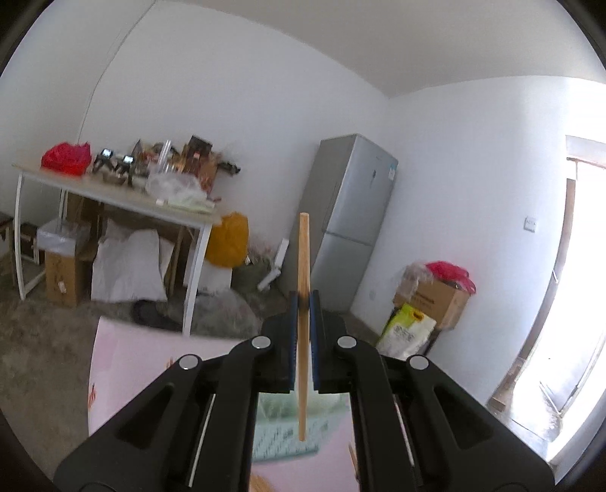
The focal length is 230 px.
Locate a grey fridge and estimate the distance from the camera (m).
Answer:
[348, 223], 1.989 m

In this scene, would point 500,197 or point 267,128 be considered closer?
point 500,197

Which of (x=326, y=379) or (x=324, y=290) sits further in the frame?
(x=324, y=290)

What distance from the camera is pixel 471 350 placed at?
1171 mm

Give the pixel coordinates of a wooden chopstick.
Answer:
(303,265)

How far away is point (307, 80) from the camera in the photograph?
208.1 centimetres

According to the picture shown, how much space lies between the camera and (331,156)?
205.8 cm

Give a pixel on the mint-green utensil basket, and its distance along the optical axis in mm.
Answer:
(280, 431), 225 mm

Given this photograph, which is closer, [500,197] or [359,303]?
[500,197]

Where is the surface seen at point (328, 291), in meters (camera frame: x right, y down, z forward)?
(0.218, 0.459, 2.085)

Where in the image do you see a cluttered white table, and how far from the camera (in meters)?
(120, 195), 0.679 meters

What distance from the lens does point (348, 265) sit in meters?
2.107

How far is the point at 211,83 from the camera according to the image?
1705mm

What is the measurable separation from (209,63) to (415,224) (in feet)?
8.130

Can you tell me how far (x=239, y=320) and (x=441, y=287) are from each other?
50.33 inches

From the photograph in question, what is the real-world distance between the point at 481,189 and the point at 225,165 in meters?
2.093

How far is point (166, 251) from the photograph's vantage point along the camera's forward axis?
1.323 meters

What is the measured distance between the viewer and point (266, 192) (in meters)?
2.197

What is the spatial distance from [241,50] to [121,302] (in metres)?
2.460

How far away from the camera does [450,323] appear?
4.182ft

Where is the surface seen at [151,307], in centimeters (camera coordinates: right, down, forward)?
(-96.3, 42.0, 119.3)
